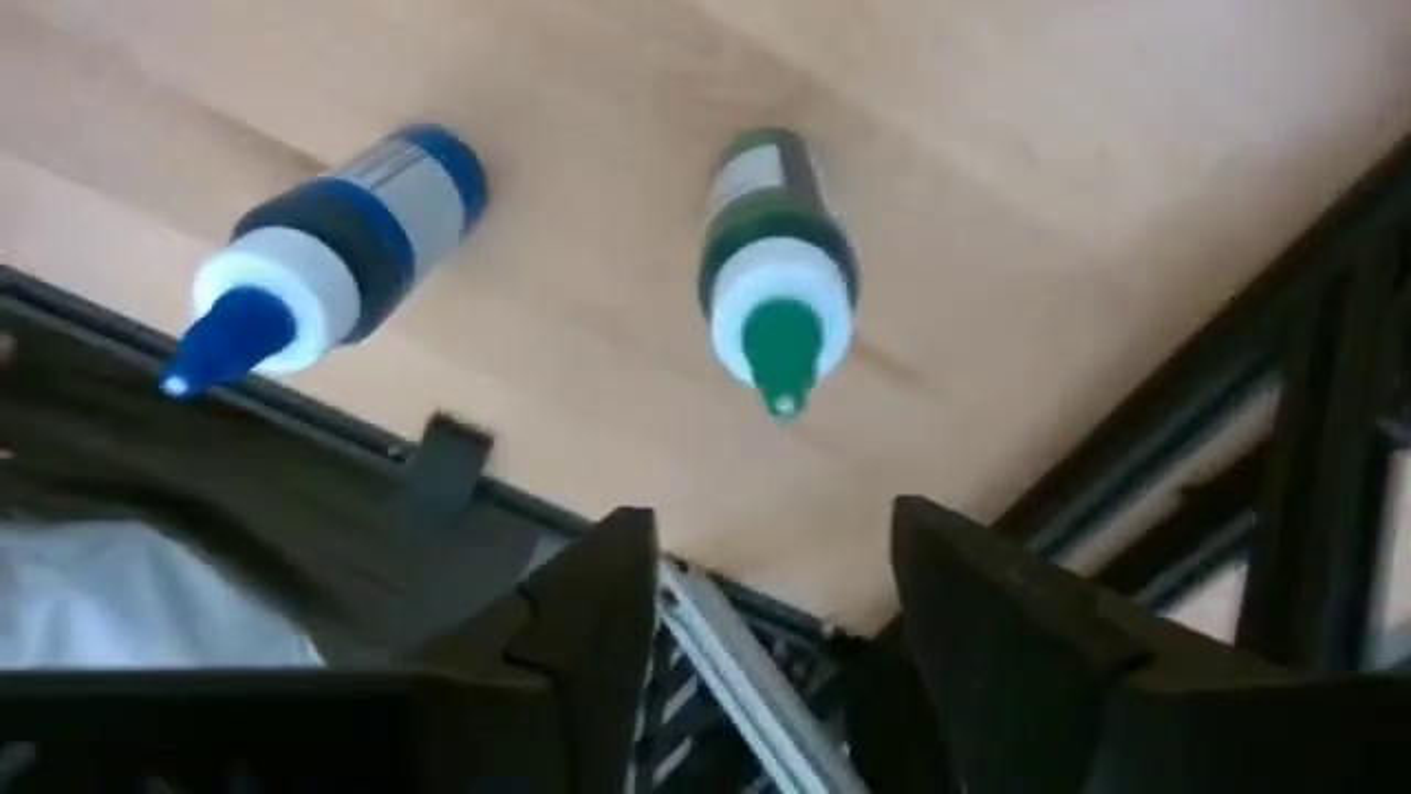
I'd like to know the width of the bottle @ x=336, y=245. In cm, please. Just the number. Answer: 3.7
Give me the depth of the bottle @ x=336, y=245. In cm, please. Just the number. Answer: 15.8
